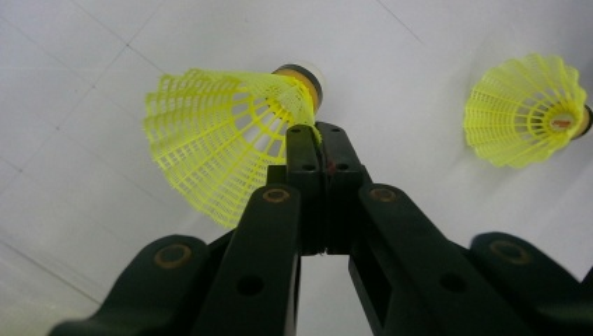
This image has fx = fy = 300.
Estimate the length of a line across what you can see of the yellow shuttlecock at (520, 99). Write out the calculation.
Physical size ~ 6.2 cm
Edge pixels: (508, 60), (539, 160)
Apparent size = sqrt((539 - 508)**2 + (160 - 60)**2) = 105 px
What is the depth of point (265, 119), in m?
0.181
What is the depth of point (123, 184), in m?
0.173
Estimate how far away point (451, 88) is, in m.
0.204
